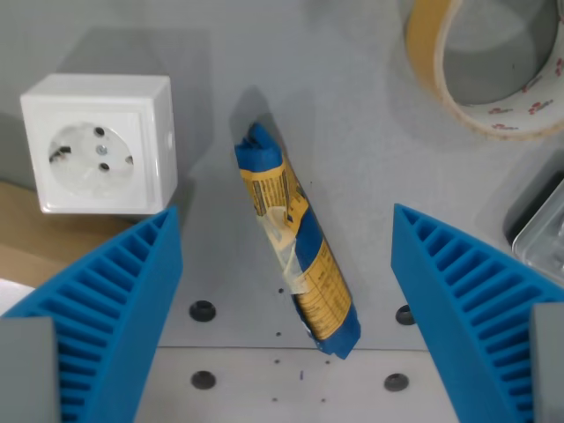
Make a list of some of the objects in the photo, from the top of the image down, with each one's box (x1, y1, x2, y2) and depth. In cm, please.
1. tape roll: [406, 0, 564, 140]; 27.0 cm
2. white power socket: [21, 74, 177, 214]; 26.9 cm
3. blue yellow snack wrapper: [235, 123, 360, 359]; 31.4 cm
4. brown cardboard box: [0, 182, 131, 287]; 27.4 cm
5. clear plastic container: [512, 182, 564, 286]; 31.5 cm

